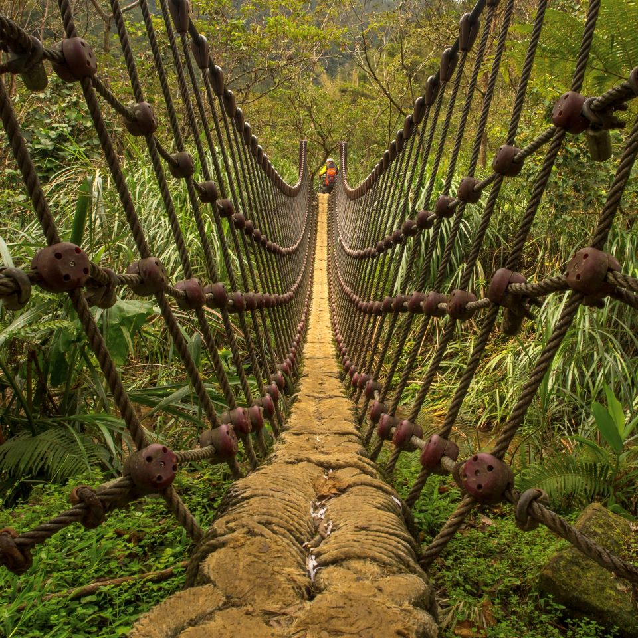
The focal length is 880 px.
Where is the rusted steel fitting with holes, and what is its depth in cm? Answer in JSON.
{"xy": [61, 267], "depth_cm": 131.4}
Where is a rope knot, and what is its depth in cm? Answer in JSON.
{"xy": [91, 505], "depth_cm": 135.9}
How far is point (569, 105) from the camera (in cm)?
141.0
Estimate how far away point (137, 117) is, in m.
1.587
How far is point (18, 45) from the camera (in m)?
1.288
